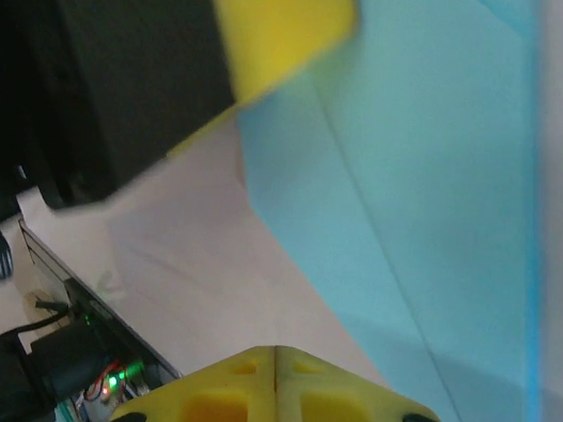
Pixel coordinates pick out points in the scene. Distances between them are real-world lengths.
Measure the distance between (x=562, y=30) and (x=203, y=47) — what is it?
6.6 cm

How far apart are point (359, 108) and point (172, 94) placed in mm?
53

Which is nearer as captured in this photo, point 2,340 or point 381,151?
point 381,151

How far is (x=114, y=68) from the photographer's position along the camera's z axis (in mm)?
76

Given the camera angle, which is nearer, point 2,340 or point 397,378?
point 397,378

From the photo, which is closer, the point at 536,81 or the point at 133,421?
the point at 133,421

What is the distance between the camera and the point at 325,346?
0.524ft

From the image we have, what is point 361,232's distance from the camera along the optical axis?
127 mm

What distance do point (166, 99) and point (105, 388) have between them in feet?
1.30

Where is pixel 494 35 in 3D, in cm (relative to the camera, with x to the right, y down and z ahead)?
(4.2, -3.5, 8.4)

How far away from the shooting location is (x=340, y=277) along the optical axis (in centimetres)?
14.0

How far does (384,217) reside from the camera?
119 millimetres

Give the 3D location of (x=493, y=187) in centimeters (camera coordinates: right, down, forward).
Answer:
(4.7, -0.5, 9.4)

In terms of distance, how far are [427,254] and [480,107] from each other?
4.0 centimetres

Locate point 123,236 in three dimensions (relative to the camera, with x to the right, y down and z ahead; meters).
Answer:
(-0.110, 0.018, 0.288)

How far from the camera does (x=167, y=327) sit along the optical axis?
0.939ft

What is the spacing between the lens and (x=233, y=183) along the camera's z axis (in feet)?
0.55

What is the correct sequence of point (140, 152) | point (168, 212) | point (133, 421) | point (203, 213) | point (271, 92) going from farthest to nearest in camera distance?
point (168, 212) → point (203, 213) → point (271, 92) → point (140, 152) → point (133, 421)

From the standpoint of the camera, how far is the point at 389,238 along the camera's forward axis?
120 mm

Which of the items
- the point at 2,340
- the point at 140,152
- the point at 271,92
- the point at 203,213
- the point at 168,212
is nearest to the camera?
the point at 140,152

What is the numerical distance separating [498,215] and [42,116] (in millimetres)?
104

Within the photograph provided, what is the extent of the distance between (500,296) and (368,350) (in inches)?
2.16

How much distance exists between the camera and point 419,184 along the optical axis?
0.11 metres
